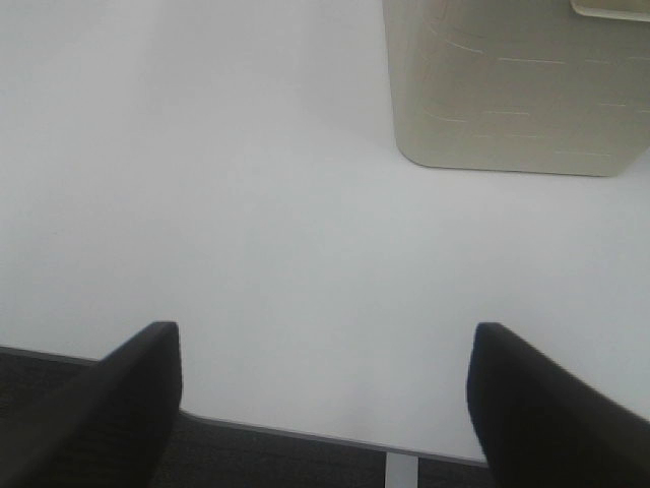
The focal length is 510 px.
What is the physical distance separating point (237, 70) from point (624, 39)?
0.342 metres

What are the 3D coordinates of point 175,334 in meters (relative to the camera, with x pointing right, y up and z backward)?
(-0.033, -0.024, -0.114)

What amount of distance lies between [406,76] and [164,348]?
0.352 metres

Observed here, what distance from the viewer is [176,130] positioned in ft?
1.546

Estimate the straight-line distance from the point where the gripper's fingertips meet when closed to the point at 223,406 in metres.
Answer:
0.249

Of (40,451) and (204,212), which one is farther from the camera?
(204,212)

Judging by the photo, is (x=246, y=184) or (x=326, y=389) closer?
(x=326, y=389)

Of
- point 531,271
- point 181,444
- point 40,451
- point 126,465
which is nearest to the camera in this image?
point 40,451

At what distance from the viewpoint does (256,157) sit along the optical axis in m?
0.462

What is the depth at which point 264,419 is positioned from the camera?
1.115ft

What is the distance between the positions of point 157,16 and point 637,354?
552 millimetres

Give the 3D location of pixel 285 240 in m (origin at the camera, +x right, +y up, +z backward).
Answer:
(-0.032, -0.011, -0.417)

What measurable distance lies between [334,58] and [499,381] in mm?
487

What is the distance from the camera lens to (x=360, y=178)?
0.458 m

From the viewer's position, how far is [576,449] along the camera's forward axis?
0.076 m

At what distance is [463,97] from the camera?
0.379 meters

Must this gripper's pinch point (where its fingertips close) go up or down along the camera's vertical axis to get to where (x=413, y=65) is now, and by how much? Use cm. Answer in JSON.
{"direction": "up", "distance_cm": 15.3}

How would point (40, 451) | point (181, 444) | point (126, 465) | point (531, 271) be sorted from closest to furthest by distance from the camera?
point (40, 451) → point (126, 465) → point (181, 444) → point (531, 271)

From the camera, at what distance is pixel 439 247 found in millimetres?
425

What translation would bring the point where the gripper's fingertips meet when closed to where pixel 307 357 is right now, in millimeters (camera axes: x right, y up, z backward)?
(-13, -63, -245)

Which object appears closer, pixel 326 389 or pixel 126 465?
pixel 126 465

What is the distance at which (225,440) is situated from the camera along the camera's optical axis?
0.336 meters

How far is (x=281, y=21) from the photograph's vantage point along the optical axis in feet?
1.864

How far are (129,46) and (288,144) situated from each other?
205 millimetres

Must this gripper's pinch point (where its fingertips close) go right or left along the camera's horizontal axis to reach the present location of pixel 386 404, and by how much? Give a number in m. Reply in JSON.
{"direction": "right", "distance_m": 0.042}

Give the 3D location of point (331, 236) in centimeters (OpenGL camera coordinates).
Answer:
(0.5, -0.8, -42.3)

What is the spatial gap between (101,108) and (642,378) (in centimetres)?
50.5
